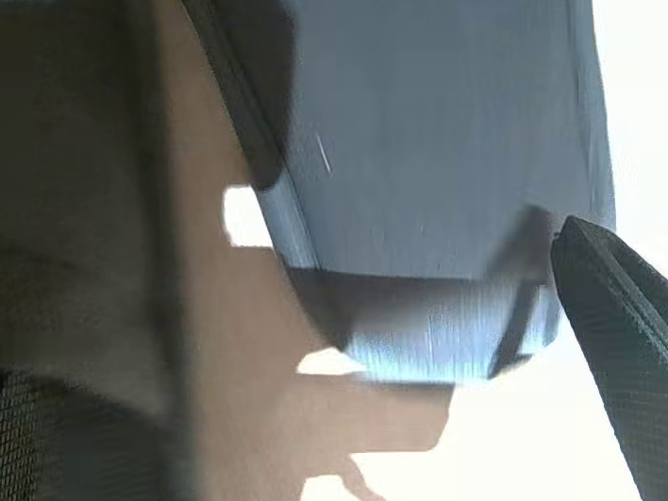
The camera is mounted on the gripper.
Quick sanity check: the spot at (525, 31) more than 200 millimeters out from the camera? True or false?

false

What is the distance between the camera and the spot at (621, 115)? No need to be exact.

168 millimeters

The spot at (525, 31) to the spot at (621, 115), how far? No need to be exact.

38 millimeters

what depth is the spot at (550, 201) at
No need to be exact.

157 millimeters

